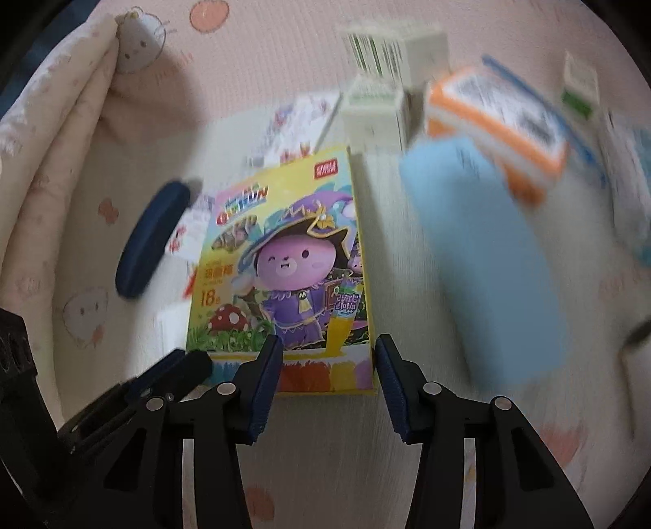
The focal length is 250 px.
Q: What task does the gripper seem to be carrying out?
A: reaching to pick up an item
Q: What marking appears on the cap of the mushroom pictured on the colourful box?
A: white spots
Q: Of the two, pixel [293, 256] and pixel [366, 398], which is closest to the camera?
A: pixel [366, 398]
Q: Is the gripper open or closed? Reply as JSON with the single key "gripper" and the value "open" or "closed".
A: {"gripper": "open"}
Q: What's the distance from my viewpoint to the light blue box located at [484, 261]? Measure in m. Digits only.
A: 0.113
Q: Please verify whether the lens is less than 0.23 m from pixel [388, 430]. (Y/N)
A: Y
